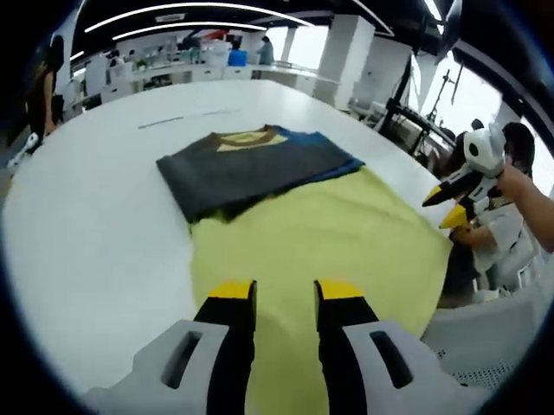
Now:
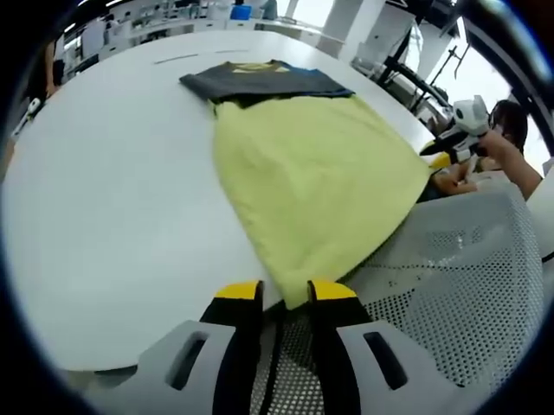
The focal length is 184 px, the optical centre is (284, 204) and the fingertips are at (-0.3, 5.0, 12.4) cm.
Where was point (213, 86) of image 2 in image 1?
[191, 188]
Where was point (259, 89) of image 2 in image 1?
[247, 188]
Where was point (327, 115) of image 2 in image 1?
[334, 213]
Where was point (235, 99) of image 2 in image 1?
[216, 212]
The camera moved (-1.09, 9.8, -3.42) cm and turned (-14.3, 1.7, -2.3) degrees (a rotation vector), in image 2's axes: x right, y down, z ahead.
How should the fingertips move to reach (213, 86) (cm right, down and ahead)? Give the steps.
Match in image 1: (191, 188)
Lens distortion: too large to triangulate
Depth by eye ~ 21.2 cm
Right of the camera ~ -10.3 cm
Down from the camera ~ -17.0 cm
Offset = (right, down, depth) - fingertips = (-10.3, -17.0, 21.2) - (-0.3, 5.0, 12.4) = (-10.0, -22.0, 8.8) cm
Would the fingertips close on that exact spot? no
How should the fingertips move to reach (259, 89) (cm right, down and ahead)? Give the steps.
Match in image 1: (247, 188)
Lens distortion: too large to triangulate
Depth by eye ~ 24.2 cm
Right of the camera ~ -3.9 cm
Down from the camera ~ -17.7 cm
Offset = (right, down, depth) - fingertips = (-3.9, -17.7, 24.2) - (-0.3, 5.0, 12.4) = (-3.6, -22.7, 11.8) cm
Would the fingertips close on that exact spot? no
